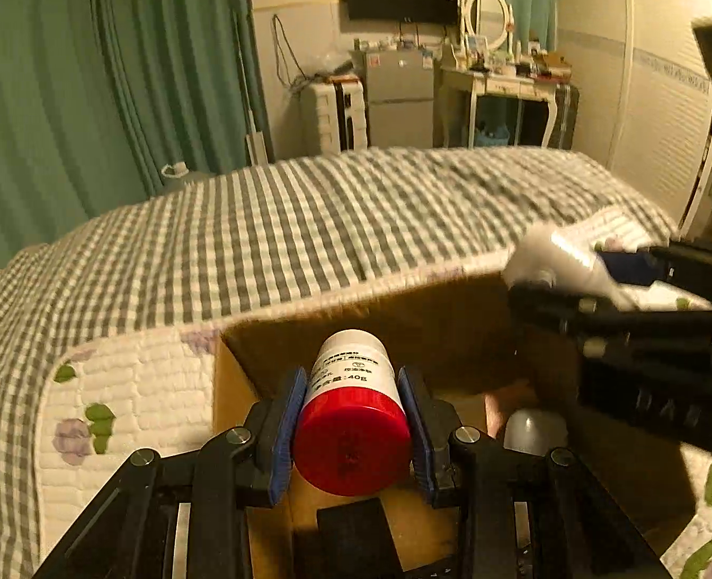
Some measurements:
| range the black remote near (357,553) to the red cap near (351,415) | 0.109 m |
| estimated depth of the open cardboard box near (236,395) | 0.147 m |
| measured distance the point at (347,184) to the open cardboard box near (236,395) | 0.308 m |
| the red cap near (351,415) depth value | 0.082 m |
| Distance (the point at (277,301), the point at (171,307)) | 0.102 m |
